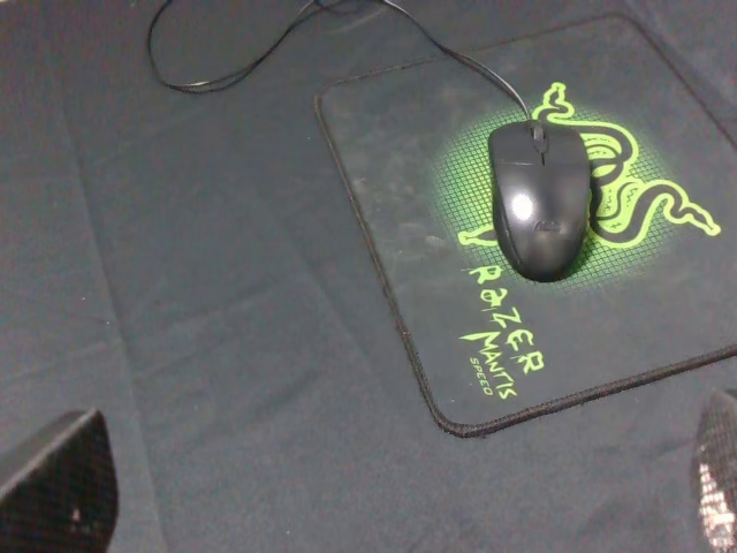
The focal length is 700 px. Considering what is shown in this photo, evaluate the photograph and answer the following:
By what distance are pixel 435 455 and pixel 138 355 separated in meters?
0.174

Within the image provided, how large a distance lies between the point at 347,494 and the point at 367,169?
0.209m

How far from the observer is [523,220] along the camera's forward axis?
0.392 m

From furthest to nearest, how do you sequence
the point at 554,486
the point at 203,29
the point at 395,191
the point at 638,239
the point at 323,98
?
the point at 203,29
the point at 323,98
the point at 395,191
the point at 638,239
the point at 554,486

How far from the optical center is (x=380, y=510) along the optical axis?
0.343 m

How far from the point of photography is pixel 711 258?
16.00 inches

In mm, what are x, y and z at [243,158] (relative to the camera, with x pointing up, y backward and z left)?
(81, -467, 87)

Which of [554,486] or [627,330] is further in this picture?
[627,330]

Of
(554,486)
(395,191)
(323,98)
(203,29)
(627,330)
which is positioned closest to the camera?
(554,486)

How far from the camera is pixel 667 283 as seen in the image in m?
0.399

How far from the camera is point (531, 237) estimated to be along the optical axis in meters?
0.390

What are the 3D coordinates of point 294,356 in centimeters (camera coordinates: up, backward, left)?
(-4.3, -38.9, 4.5)

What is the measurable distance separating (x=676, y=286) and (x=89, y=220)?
357 millimetres

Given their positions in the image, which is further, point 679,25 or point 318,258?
point 679,25

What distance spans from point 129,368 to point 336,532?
148 mm

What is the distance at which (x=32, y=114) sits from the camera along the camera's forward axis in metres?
0.498

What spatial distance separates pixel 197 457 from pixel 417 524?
0.117 meters

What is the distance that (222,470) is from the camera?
357 millimetres

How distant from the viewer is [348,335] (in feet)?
1.291

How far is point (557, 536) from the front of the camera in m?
0.334

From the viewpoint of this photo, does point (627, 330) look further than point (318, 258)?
No

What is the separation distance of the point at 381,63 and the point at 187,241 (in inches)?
7.65

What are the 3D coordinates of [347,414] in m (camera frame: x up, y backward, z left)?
(-0.071, -0.369, 0.014)
